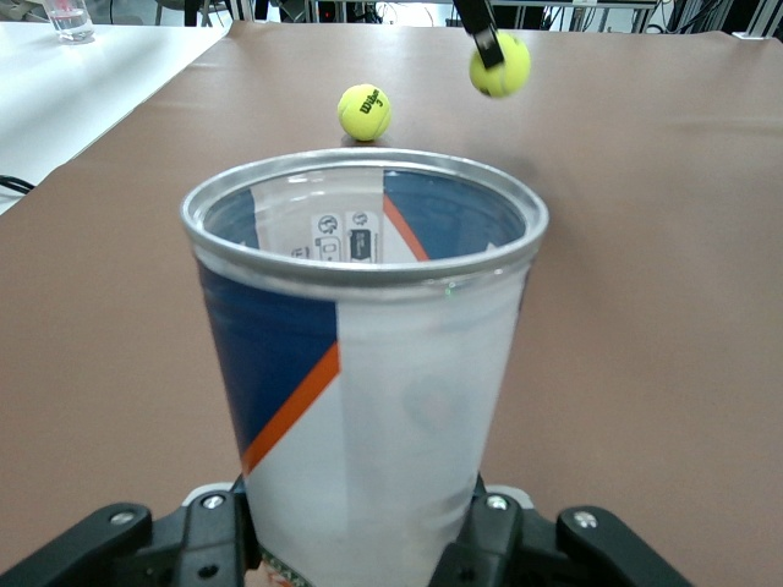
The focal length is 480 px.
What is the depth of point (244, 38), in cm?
103.5
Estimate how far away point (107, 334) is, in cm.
35.8
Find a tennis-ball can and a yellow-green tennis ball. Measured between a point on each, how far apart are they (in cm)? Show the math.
Tennis-ball can: pixel (362, 272), depth ≈ 7.4 cm
Yellow-green tennis ball: pixel (502, 80), depth ≈ 48.0 cm
Difference across the image ≈ 24.6 cm
Depth difference = 48.0 - 7.4 = 40.6 cm
Distance = √(difference across the image² + depth difference²) = √(24.6² + 40.6²) = 47.5 cm
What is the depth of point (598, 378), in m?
0.329
